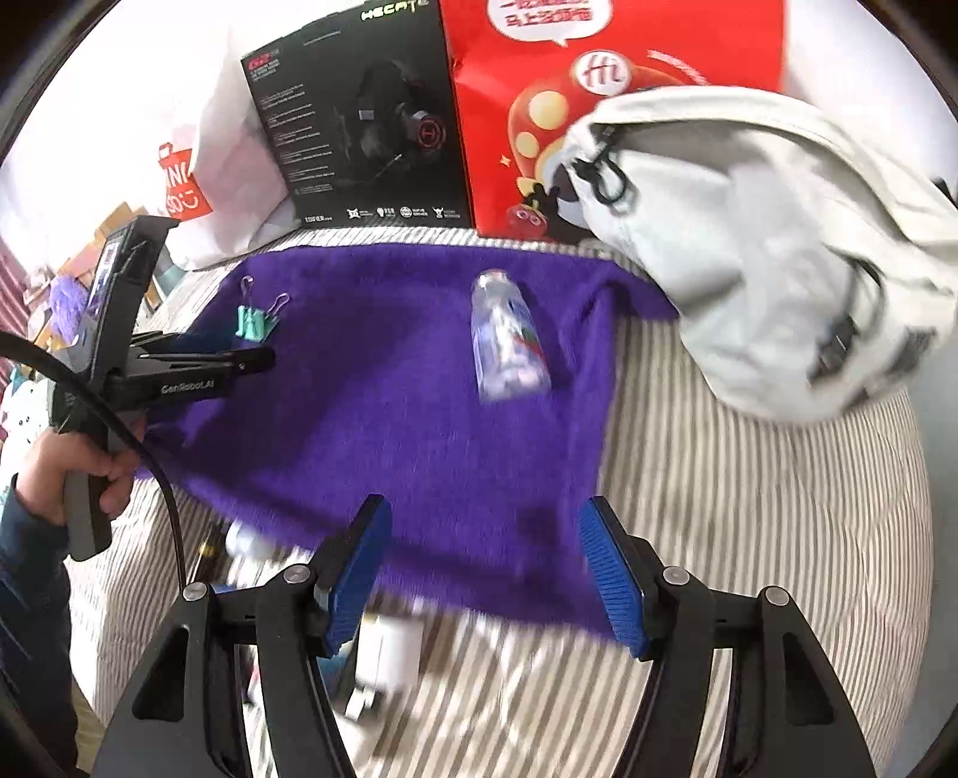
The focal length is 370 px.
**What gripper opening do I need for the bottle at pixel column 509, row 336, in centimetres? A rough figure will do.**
Close to 4 cm.

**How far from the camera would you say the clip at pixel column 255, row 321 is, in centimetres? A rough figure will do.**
The clip at pixel column 255, row 321 sits about 26 cm away.

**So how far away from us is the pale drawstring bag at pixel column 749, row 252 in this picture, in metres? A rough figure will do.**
It's 0.12 m away.

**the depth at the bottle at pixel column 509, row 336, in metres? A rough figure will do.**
Estimated at 0.19 m.

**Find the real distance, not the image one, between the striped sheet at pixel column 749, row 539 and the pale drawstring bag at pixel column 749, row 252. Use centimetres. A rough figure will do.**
Just about 15 cm.

